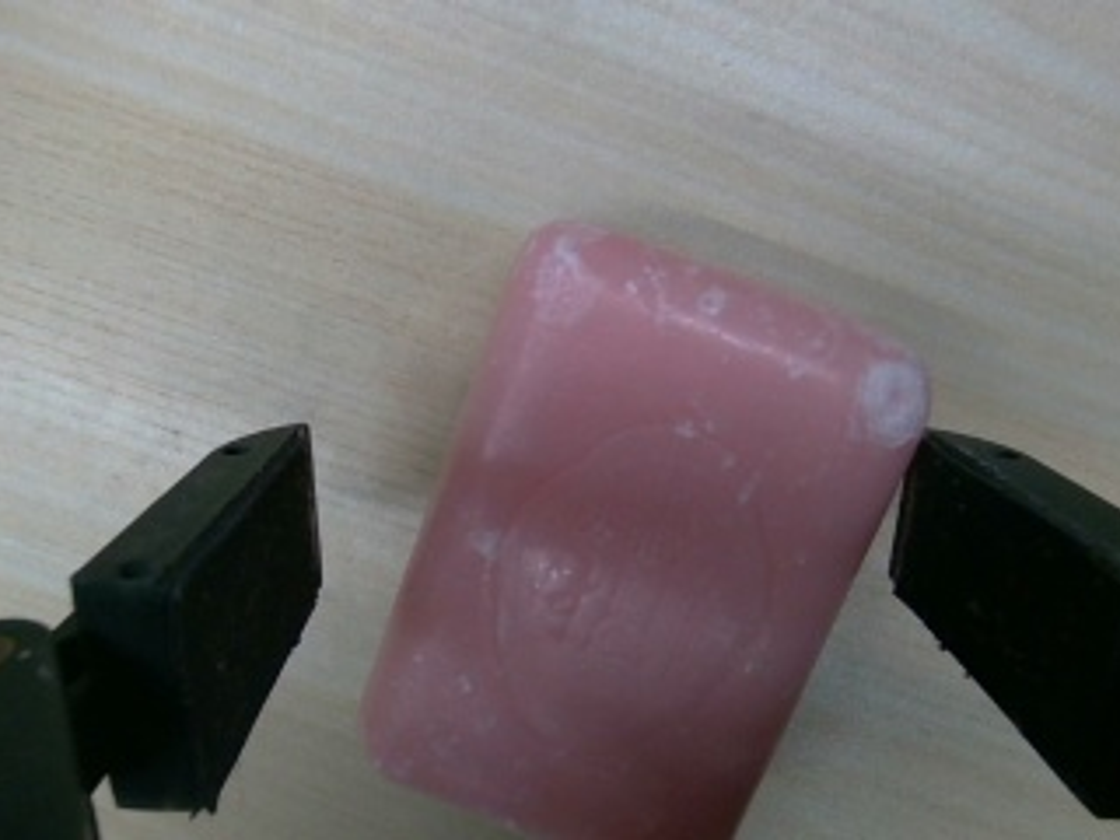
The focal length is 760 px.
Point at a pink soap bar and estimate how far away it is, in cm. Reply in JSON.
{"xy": [694, 414], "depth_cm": 7.5}
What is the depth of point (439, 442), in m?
0.120
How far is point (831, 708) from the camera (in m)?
0.124
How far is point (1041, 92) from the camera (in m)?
0.107
